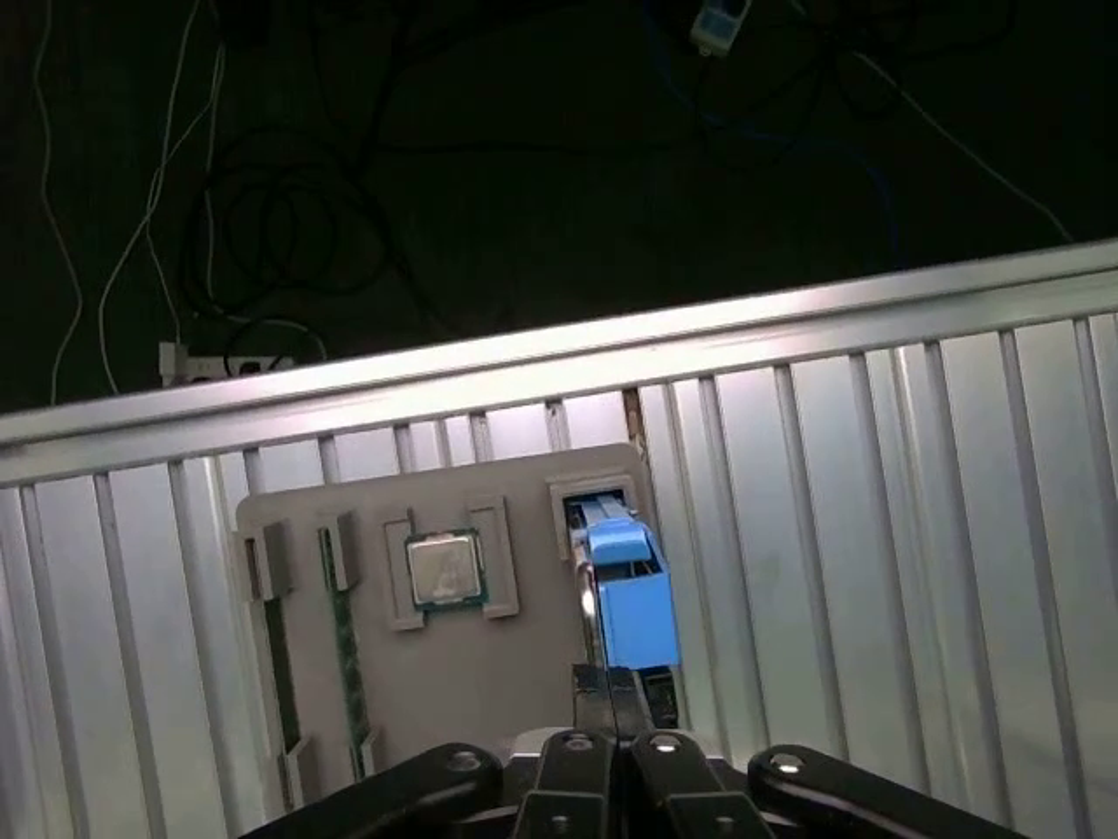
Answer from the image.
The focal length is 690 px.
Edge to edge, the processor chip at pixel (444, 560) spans 3.4 centimetres.
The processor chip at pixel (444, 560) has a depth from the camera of 33.7 centimetres.
